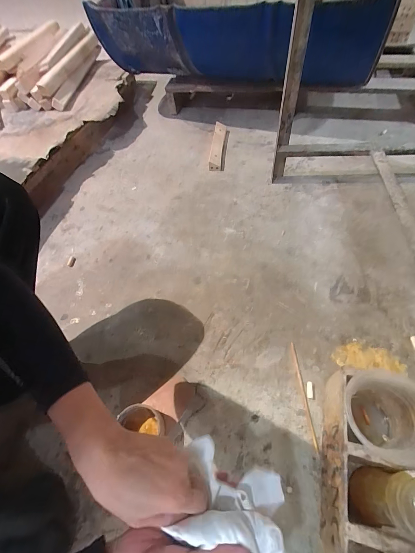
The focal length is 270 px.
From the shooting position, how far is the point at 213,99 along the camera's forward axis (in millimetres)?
1193

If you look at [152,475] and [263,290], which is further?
[263,290]

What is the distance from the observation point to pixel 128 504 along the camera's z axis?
24.8 centimetres

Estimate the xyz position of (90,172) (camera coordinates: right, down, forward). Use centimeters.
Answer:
(-43.9, -38.9, 101.1)

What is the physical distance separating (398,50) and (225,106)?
892 mm

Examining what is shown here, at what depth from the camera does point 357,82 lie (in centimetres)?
93.1

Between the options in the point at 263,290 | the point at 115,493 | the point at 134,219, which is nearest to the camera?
the point at 115,493

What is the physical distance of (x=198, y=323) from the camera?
2.020ft

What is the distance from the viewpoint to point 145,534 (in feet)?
0.92

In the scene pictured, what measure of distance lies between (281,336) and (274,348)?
0.03m

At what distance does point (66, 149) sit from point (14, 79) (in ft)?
1.68

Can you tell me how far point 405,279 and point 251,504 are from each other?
1.985 feet

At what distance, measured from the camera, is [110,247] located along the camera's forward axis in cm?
77.6

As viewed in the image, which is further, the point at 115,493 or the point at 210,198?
the point at 210,198

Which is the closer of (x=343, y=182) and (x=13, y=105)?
(x=343, y=182)

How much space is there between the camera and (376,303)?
2.026 ft

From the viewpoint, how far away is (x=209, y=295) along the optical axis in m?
0.66

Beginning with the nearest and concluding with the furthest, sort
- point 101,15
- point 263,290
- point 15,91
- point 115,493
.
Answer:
point 115,493
point 263,290
point 101,15
point 15,91

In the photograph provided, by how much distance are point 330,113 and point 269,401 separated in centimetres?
123.9

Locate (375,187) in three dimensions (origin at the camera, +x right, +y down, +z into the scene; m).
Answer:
(0.540, -0.288, 0.868)

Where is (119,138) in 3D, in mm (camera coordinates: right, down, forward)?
(-393, -614, 1197)

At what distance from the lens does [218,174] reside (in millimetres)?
940

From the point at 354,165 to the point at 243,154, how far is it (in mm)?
385
